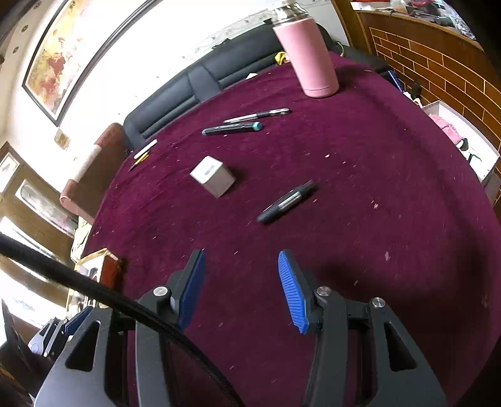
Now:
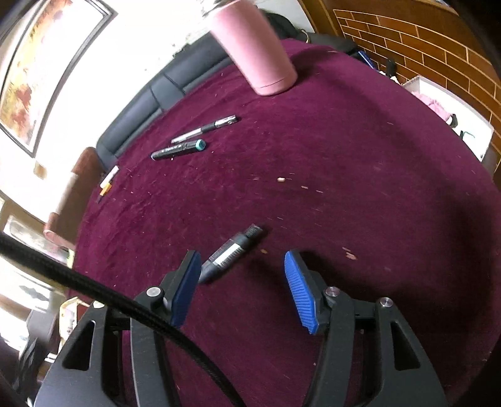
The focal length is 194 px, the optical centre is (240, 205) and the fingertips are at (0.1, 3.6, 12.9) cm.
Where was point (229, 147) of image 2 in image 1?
[283, 131]
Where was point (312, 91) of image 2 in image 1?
[351, 100]
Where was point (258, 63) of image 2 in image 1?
[311, 71]
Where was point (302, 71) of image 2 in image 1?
[343, 83]
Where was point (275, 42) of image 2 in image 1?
[326, 57]
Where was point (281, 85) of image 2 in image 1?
[326, 91]
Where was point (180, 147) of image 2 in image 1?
[237, 125]
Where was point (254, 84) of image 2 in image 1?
[305, 86]
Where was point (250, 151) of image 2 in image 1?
[302, 135]
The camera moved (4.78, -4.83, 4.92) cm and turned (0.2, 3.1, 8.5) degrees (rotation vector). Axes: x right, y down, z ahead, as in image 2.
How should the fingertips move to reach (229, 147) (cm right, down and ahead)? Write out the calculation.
Match in image 1: (283, 131)
Lens distortion: too large to triangulate
Depth by eye: about 22.9 cm
Right of the camera: about -1.4 cm
Down from the camera: about -7.2 cm
From the fingertips = (right, down, depth) - fingertips = (-1.4, -7.2, 22.9) - (0.1, 3.6, 12.9) = (-1.5, -10.8, 10.0) cm
Between the fingers? no
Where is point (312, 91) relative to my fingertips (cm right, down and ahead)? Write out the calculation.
Match in image 1: (351, 100)
Lens distortion: too large to triangulate
Depth by eye: about 19.5 cm
Right of the camera: about 8.7 cm
Down from the camera: about -13.9 cm
From the fingertips = (right, down, depth) - fingertips = (8.7, -13.9, 19.5) - (0.1, 3.6, 12.9) = (8.6, -17.5, 6.6) cm
Between the fingers? no
